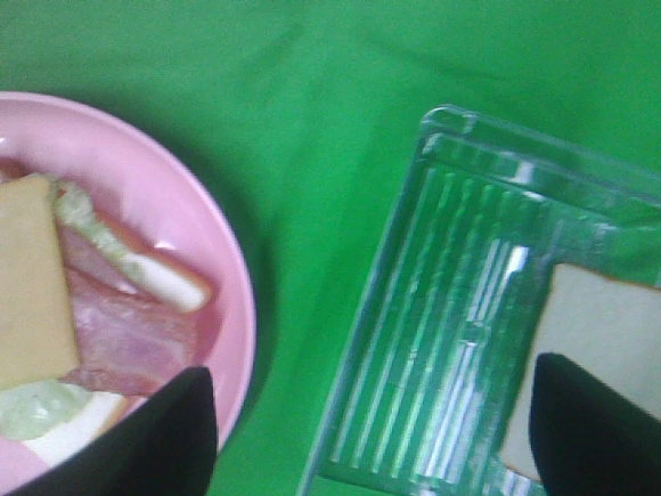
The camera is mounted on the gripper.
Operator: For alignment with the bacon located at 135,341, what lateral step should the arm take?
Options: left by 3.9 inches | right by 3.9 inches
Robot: left by 3.9 inches
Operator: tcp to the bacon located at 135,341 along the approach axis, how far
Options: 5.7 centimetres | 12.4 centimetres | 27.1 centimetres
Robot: 12.4 centimetres
